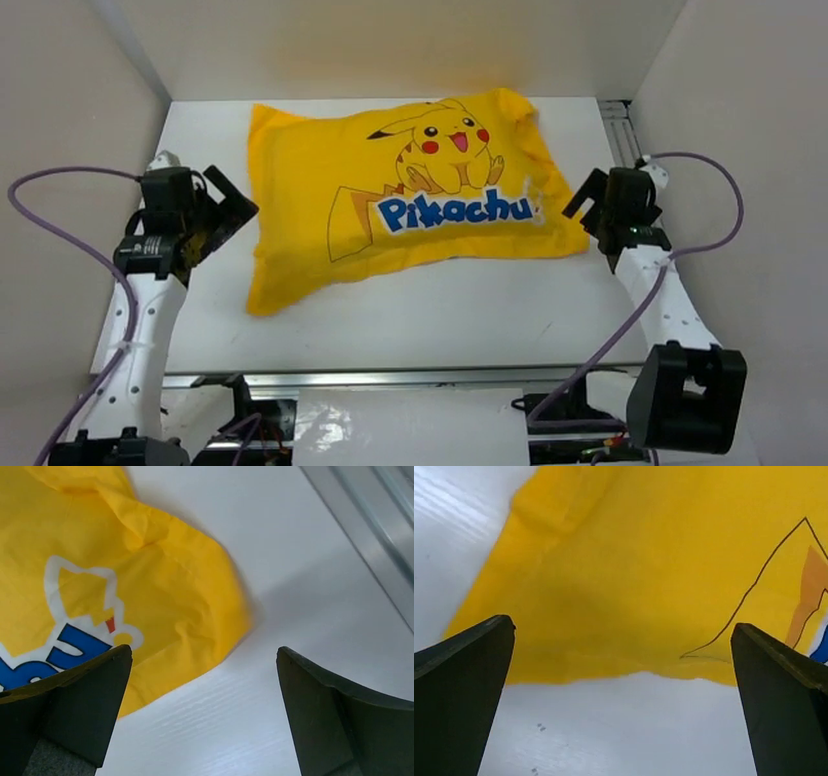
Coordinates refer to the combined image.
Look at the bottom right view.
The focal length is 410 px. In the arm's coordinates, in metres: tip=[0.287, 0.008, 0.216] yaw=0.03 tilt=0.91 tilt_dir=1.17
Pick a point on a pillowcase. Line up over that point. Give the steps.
Pillowcase: at (720, 508)
Going straight down, the gripper lands at: (518, 586)
Gap right in the picture ~ 0.152 m
Gap up in the picture ~ 0.063 m
Picture right, in the arm's axes = (cos(yaw), sin(yaw)) = (cos(0.03), sin(0.03)) = (1.000, 0.030)
Picture up, in the arm's axes = (-sin(yaw), cos(yaw)) = (-0.030, 1.000)
Move = gap right * picture right + gap up * picture up = 0.152 * (1.000, 0.030) + 0.063 * (-0.030, 1.000) = (0.150, 0.068) m
Goal = tip + move = (0.287, 0.008) + (0.150, 0.068) = (0.437, 0.076) m
Distance to move = sqrt(0.150**2 + 0.068**2) = 0.165 m
Lined up before the move (within 0.02 m)? 0.165 >= 0.02, so no
